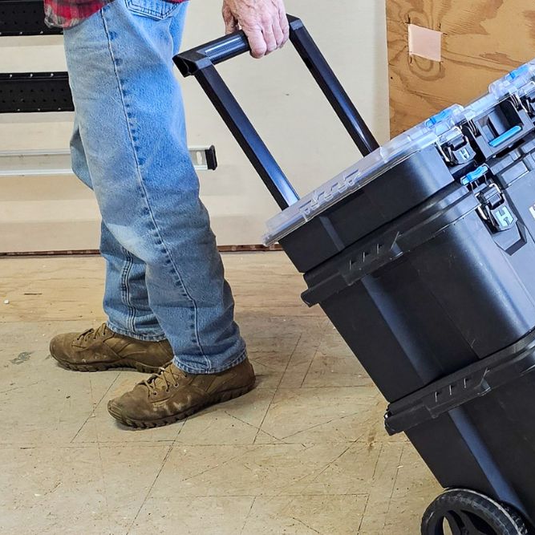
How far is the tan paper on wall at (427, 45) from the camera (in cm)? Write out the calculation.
Opposite edges: (408, 24), (440, 61)
Actual size ≈ 11.1 cm
Size in pixels = √((440 - 408)² + (61 - 24)²) = 49 px
Focal length ≈ 910 px
Depth = focal length × actual size / size in pixels = 910 × 11.1 / 49 = 206.1 cm
